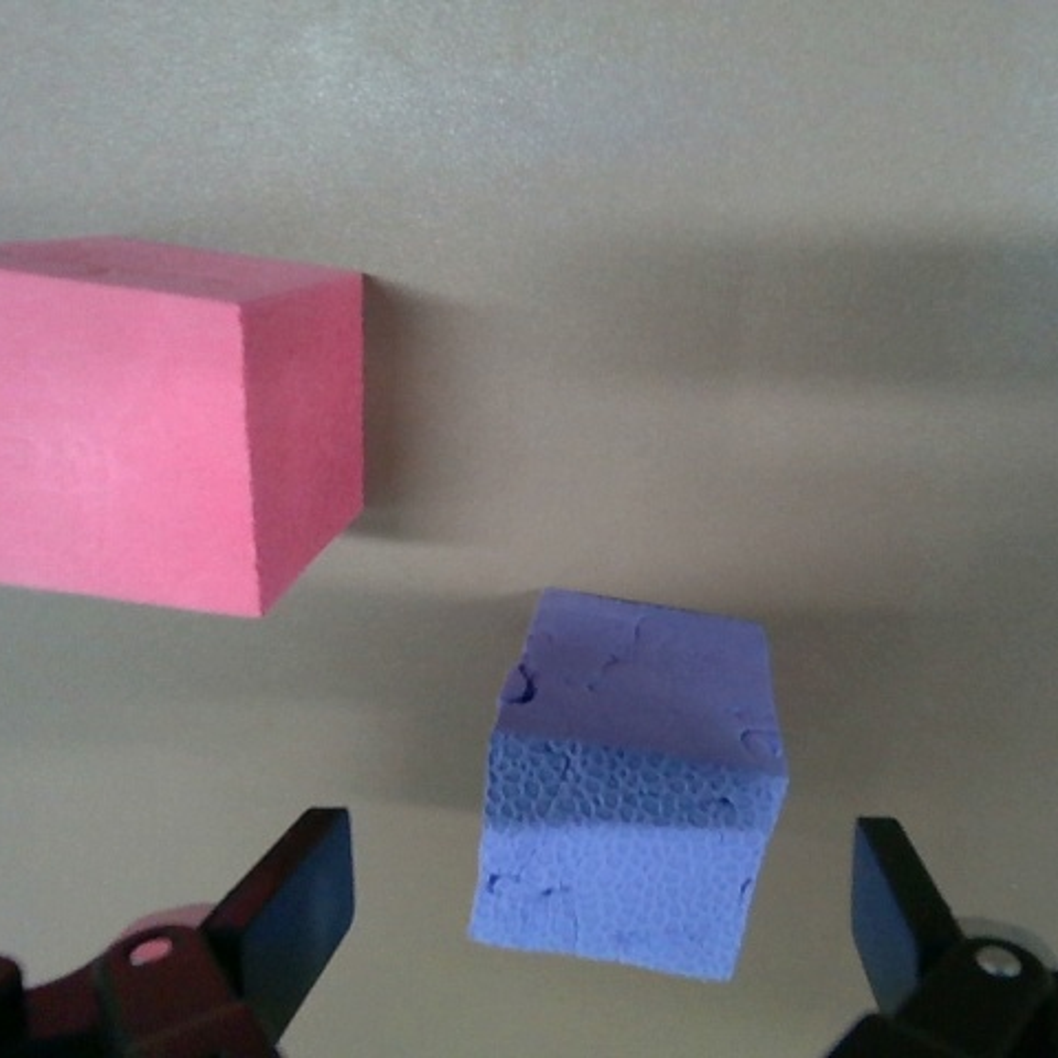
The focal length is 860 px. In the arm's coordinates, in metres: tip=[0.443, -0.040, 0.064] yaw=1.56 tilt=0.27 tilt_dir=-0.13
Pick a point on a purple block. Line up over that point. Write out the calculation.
Purple block: at (638, 765)
Spot straight below the gripper: (608, 820)
Error right in the picture ≈ 0.006 m
Error up in the picture ≈ 0.014 m
Picture right, in the arm's axes = (cos(yaw), sin(yaw)) = (cos(1.56), sin(1.56)) = (0.011, 1.000)
Picture up, in the arm's axes = (-sin(yaw), cos(yaw)) = (-1.000, 0.011)
Move = error right × picture right + error up × picture up = 0.006 × (0.011, 1.000) + 0.014 × (-1.000, 0.011) = (-0.014, 0.006) m
Target = tip + move = (0.443, -0.040) + (-0.014, 0.006) = (0.429, -0.034) m
Length of the move = √((-0.014)² + 0.006²) = 0.015 m
Lined up before moving (within 0.02 m)? 0.015 < 0.02, so yes
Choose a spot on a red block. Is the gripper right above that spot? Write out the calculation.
Red block: at (153, 402)
Spot straight below the gripper: (608, 820)
Error right in the picture ≈ -0.075 m
Error up in the picture ≈ 0.089 m
Picture right, in the arm's axes = (cos(yaw), sin(yaw)) = (cos(1.56), sin(1.56)) = (0.011, 1.000)
Picture up, in the arm's axes = (-sin(yaw), cos(yaw)) = (-1.000, 0.011)
Move = error right × picture right + error up × picture up = -0.075 × (0.011, 1.000) + 0.089 × (-1.000, 0.011) = (-0.090, -0.074) m
Target = tip + move = (0.443, -0.040) + (-0.090, -0.074) = (0.353, -0.114) m
Length of the move = √((-0.090)² + (-0.074)²) = 0.117 m
Lined up (within 0.02 m)? 0.117 ≥ 0.02, so no
